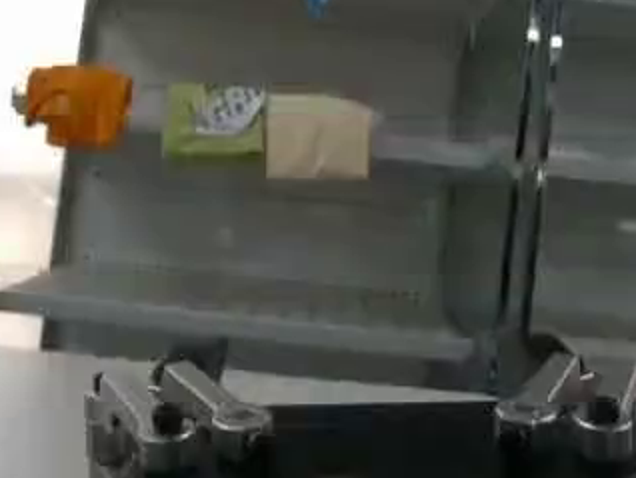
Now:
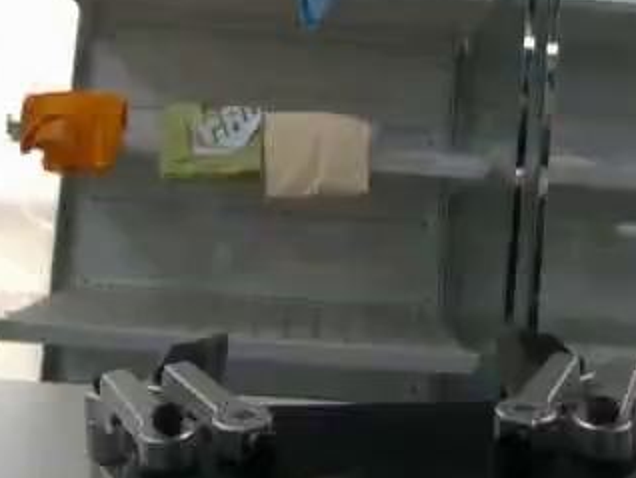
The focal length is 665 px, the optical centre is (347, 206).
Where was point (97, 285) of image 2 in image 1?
[97, 260]
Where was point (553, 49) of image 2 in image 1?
[557, 42]
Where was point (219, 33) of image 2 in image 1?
[225, 13]
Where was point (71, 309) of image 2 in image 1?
[71, 282]
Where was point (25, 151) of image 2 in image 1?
[29, 124]
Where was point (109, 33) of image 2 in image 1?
[115, 10]
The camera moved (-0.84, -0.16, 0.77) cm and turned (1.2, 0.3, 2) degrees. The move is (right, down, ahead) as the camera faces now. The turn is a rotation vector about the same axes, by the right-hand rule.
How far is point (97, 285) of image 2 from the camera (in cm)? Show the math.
Same point in image 1: (97, 260)
Lens distortion: small
Corrected for the turn = (97, 260) rotated by (-1.2, -0.3, -2) degrees = (95, 283)
Disparity in x = 95 - 97 = -2 px, too small to triangulate
Depth by eye ≈ 155.2 cm
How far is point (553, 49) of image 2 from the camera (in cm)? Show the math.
Same point in image 1: (557, 42)
Lens distortion: small
Corrected for the turn = (557, 42) rotated by (-1.2, -0.3, -2) degrees = (547, 50)
Disparity in x = 547 - 553 = -6 px, too small to triangulate
Depth by eye ≈ 112.0 cm
